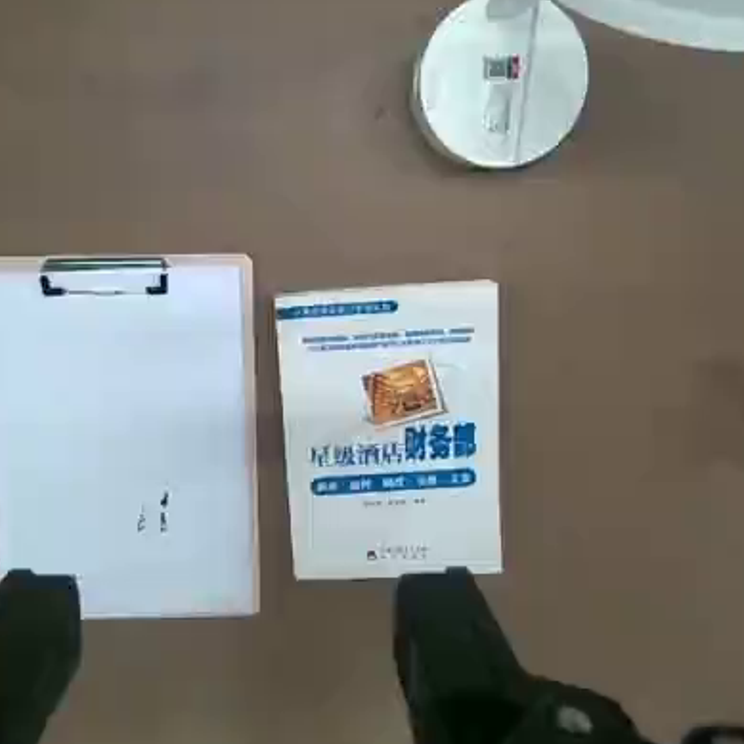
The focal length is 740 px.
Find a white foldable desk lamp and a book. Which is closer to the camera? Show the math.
White foldable desk lamp: pixel (502, 79), depth ≈ 51.2 cm
Book: pixel (389, 429), depth ≈ 58.5 cm
Compare the depths: 51.2 < 58.5
Closer to the camera: white foldable desk lamp
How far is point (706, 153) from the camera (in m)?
0.55
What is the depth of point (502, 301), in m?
0.58
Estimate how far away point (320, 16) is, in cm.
52.5
